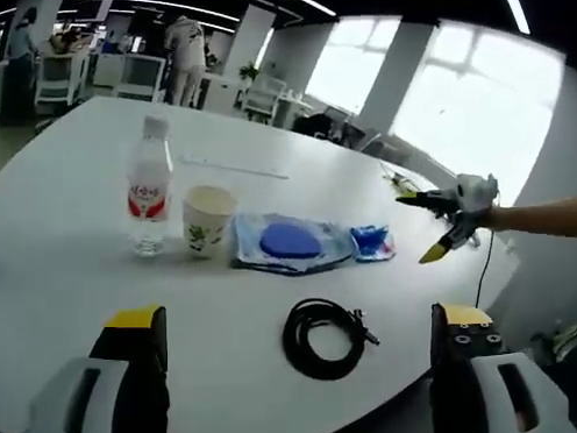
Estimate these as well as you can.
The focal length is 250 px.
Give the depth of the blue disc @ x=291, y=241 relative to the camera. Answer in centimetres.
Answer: 40.6 centimetres
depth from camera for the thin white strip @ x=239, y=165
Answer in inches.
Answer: 24.8 inches
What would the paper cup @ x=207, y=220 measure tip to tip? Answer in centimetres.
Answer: 8.8 centimetres
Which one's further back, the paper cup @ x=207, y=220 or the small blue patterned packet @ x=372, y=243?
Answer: The small blue patterned packet
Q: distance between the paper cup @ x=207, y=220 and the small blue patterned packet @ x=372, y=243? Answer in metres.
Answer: 0.352 metres
